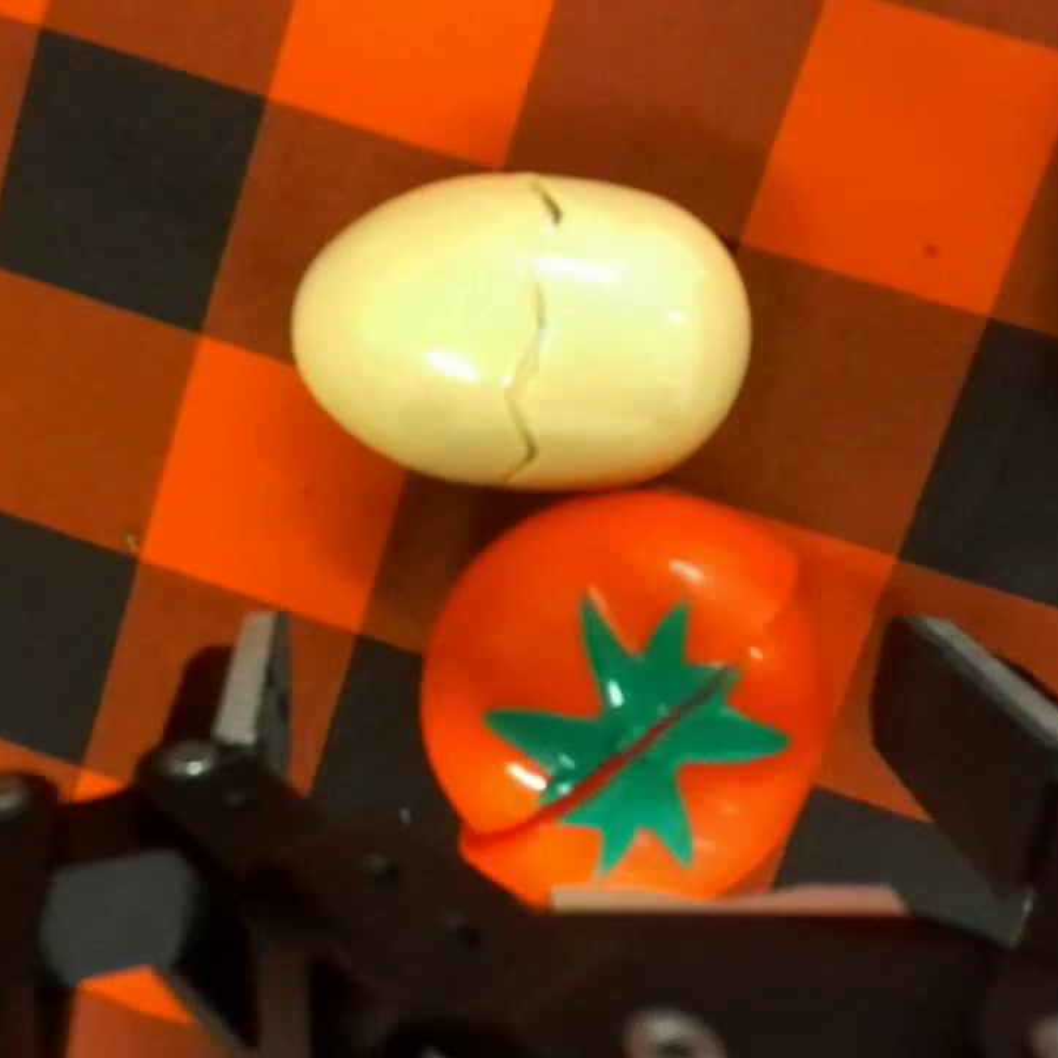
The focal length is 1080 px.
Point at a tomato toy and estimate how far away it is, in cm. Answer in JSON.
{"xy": [626, 697], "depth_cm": 14.4}
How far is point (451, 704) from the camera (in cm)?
15.1
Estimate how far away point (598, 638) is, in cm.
14.5
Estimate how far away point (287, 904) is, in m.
0.09
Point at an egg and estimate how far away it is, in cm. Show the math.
Position in the image: (523, 331)
Edges: (290, 331), (751, 331)
Span in pixels = 751 − 290 = 461 px
True span ≈ 6.3 cm
Depth = focal length × true span / span in pixels = 1080 × 6.3 / 461 = 14.8 cm
